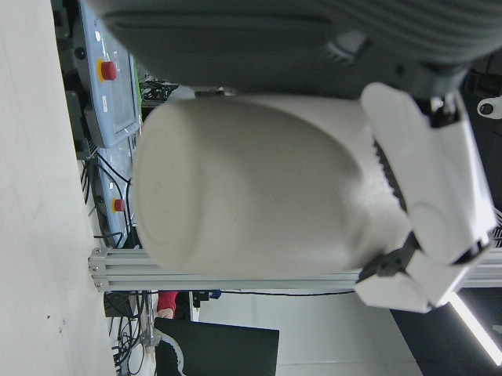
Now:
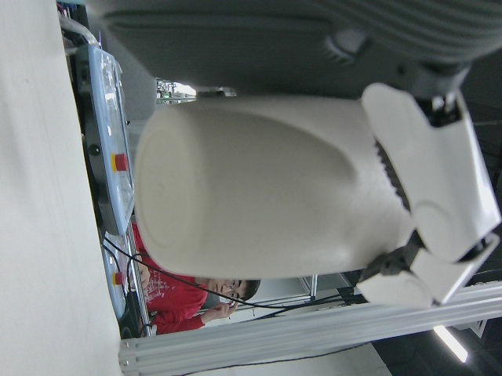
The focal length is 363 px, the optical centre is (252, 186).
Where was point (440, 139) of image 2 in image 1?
moved
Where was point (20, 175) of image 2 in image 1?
out of view
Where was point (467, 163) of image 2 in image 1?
moved
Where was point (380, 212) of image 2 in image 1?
moved
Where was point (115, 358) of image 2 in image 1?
[85, 261]
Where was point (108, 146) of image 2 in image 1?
[94, 50]
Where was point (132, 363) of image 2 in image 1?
[102, 269]
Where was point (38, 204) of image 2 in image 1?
out of view
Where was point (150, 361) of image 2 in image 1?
[121, 272]
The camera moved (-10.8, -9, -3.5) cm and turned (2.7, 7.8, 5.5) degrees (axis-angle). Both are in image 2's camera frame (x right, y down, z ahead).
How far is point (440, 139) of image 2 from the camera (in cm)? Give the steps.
Same point in image 1: it moved, so can't triangulate
Depth by eye ~ 7.8 cm
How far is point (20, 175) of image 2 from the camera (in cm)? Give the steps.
Same point in image 1: out of view, so can't triangulate
Depth by eye ~ 27.8 cm
